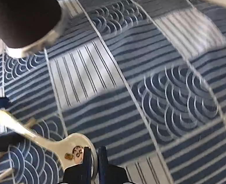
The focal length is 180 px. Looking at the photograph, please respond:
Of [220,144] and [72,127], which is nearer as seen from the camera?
[220,144]

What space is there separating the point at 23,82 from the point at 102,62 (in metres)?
0.105

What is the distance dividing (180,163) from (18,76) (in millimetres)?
220

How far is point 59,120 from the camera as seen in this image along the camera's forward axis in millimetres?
177

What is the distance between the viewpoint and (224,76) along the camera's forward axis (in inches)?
6.67

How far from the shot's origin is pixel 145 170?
14.1 centimetres

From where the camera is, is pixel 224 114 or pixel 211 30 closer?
pixel 224 114

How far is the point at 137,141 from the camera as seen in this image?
0.155 meters

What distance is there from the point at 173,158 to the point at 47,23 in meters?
0.222

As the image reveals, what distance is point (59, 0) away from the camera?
29.4cm

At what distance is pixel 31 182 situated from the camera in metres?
0.149

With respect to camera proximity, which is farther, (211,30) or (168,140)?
(211,30)

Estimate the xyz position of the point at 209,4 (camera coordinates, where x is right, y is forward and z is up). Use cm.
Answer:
(15.4, 22.7, 13.7)

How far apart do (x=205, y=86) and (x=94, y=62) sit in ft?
0.412

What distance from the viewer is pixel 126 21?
23.1cm

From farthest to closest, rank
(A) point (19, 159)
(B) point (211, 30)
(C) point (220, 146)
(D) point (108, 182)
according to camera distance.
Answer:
(B) point (211, 30) > (A) point (19, 159) > (C) point (220, 146) > (D) point (108, 182)

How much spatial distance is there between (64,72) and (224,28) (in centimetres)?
22.2

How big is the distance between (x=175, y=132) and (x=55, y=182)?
119 millimetres

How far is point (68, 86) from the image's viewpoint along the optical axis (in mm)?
196

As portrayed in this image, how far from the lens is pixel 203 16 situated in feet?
0.706

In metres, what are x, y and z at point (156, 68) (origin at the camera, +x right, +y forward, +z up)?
(0.047, 0.188, 0.025)

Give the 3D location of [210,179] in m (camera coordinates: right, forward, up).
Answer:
(0.088, 0.126, -0.073)

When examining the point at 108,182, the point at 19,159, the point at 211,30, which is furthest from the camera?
the point at 211,30
